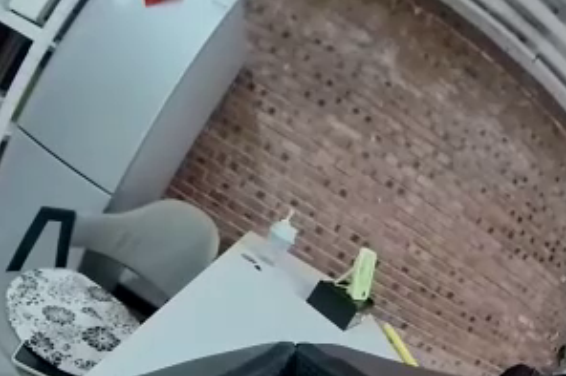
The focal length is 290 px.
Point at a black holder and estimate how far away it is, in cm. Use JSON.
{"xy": [331, 298], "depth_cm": 79.6}
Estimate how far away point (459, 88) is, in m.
1.527
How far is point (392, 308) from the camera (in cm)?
157.3
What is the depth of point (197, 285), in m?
0.538
